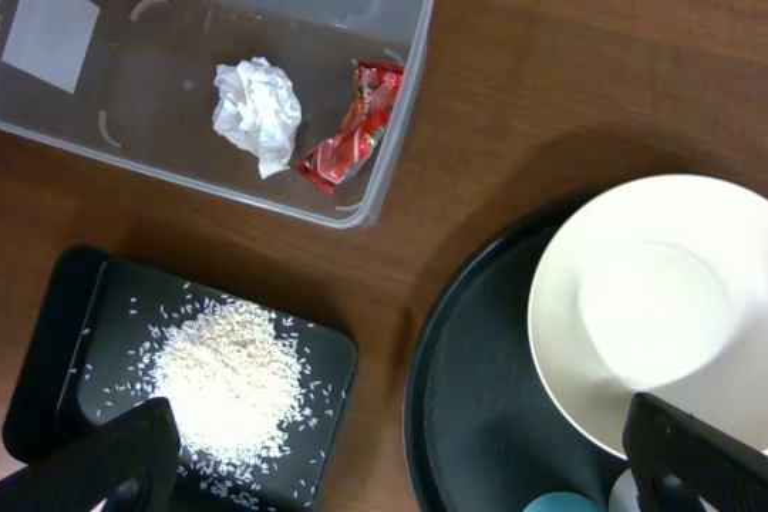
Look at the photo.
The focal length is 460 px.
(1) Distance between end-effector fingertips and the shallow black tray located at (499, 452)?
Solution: Something like 31.0 cm.
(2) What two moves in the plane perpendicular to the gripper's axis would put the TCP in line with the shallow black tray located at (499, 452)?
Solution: In the tool frame, pointing the fingers straight at the shallow black tray located at (499, 452) calls for a shift of 7.6 cm to the right and 23.1 cm down.
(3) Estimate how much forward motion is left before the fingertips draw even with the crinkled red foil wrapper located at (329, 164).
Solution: The crinkled red foil wrapper located at (329, 164) is 29.5 cm ahead.
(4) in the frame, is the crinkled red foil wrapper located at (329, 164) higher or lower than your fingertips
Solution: In the frame, the crinkled red foil wrapper located at (329, 164) appears higher than the fingertips.
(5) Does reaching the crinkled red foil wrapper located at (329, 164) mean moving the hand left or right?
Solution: That's left.
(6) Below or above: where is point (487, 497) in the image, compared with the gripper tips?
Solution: Point (487, 497) appears below the gripper tips in the image.
